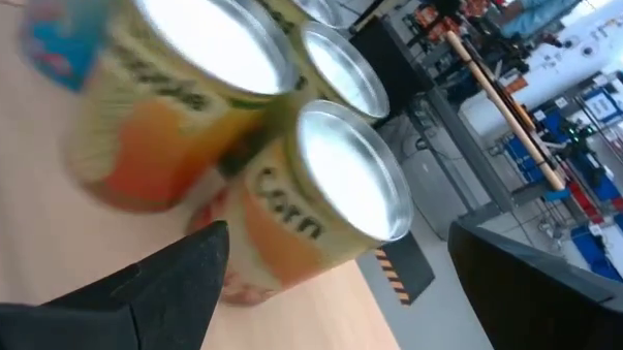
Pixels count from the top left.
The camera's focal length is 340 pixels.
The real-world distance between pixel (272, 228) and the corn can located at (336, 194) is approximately 3.2 cm.
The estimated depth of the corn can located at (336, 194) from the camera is 12.7 cm.
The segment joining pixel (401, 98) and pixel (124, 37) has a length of 220.6 cm.
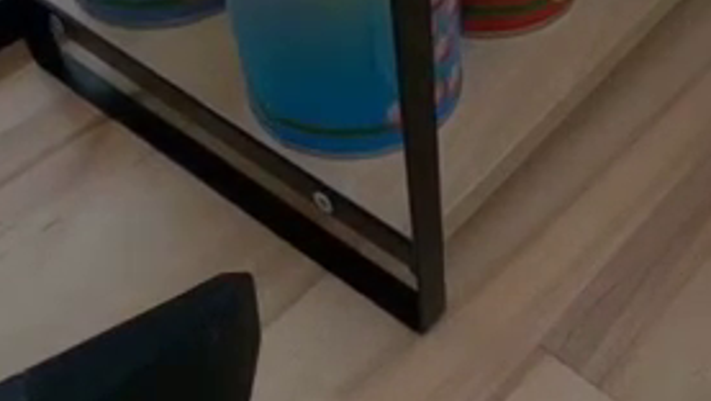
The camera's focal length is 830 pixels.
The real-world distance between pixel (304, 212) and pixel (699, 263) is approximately 13.1 cm.
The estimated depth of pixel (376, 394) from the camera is 25.2 cm.
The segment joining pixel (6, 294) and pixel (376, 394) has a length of 12.6 cm.
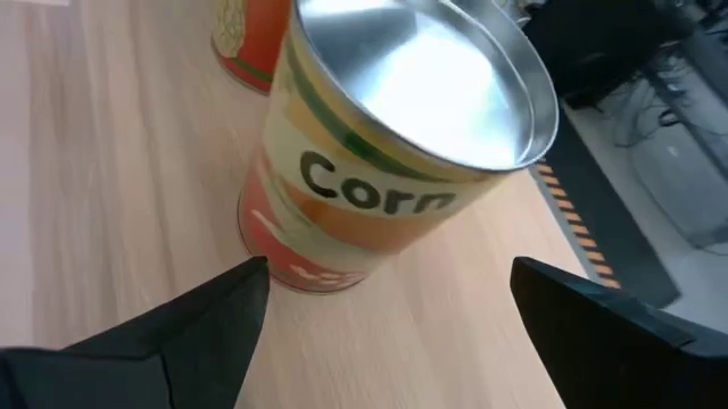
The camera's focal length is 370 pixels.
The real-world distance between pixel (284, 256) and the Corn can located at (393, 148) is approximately 7.5 cm.
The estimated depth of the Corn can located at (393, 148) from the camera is 8.2 cm.
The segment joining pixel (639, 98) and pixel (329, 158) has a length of 288.9 cm.
